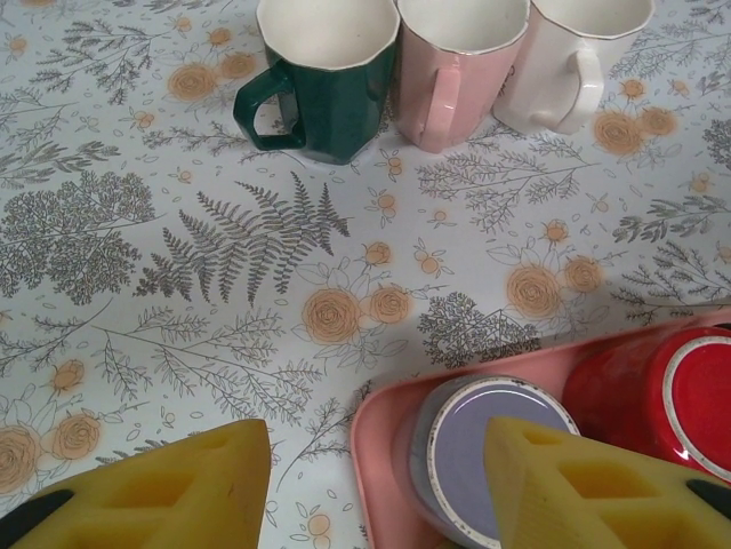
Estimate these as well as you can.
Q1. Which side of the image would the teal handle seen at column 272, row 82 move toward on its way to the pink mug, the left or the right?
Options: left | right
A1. right

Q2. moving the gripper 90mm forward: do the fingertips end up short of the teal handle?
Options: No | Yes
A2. Yes

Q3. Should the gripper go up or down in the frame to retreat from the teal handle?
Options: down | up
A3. down

